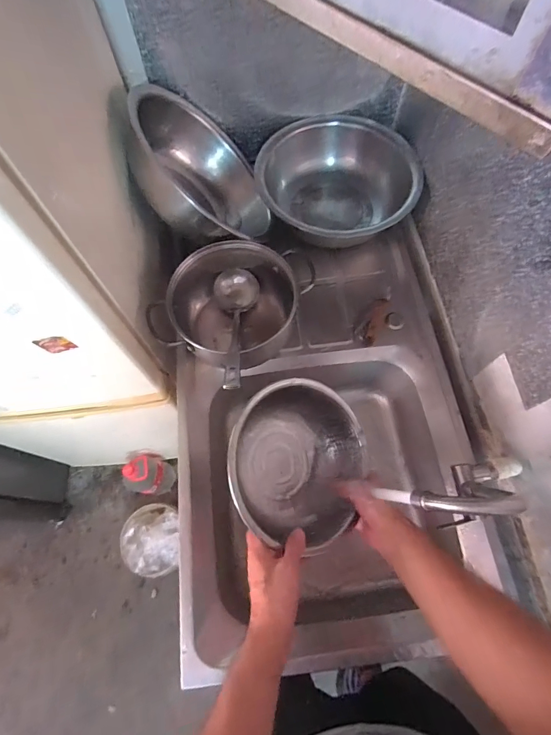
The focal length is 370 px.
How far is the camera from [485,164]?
572 mm

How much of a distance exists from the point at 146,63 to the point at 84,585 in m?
1.48

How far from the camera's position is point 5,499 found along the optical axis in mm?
1213

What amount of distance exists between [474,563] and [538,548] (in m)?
0.09

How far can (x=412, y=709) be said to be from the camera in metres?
0.73

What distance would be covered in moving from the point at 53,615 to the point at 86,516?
31.3cm

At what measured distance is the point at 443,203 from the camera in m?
0.72

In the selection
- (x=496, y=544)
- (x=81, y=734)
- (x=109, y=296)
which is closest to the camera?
(x=109, y=296)

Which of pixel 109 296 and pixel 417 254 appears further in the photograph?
pixel 417 254

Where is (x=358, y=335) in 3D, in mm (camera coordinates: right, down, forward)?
(164, -63, 734)

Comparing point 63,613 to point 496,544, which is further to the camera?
point 63,613

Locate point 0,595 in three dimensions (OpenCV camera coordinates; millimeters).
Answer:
(-910, 754, 1239)

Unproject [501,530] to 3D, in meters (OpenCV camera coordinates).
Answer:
(0.386, 0.279, 0.640)

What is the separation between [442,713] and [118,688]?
39.40 inches

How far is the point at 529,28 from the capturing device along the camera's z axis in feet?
0.49

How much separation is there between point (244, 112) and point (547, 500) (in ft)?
3.06

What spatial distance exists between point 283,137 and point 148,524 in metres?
1.17

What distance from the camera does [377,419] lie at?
0.84m

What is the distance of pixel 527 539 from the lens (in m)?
0.57

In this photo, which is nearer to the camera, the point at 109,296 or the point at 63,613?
the point at 109,296

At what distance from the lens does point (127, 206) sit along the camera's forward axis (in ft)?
2.14

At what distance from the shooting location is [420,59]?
0.608 feet

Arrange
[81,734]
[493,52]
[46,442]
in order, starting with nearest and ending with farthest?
[493,52] → [46,442] → [81,734]
